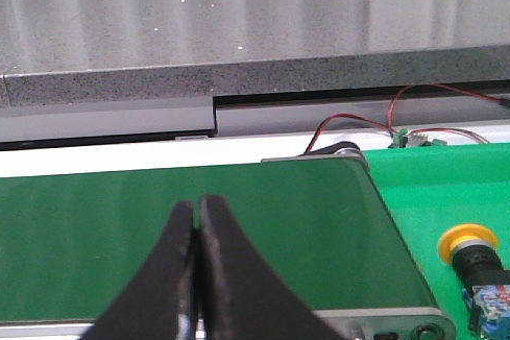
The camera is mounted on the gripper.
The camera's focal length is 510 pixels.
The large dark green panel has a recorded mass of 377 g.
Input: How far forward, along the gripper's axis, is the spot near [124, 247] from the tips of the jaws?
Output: 16.7cm
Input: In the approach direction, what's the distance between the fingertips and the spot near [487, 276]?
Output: 16.8cm
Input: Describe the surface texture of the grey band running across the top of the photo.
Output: It has a fine, speckled, stone-like texture.
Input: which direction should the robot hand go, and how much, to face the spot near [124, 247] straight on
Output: 4.6cm left and 12.7cm down
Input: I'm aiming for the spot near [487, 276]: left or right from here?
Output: right
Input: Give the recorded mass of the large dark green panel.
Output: 377 g
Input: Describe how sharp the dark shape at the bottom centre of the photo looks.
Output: It is blurry and out of focus.
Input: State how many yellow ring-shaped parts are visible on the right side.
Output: There is one yellow ring-shaped part.
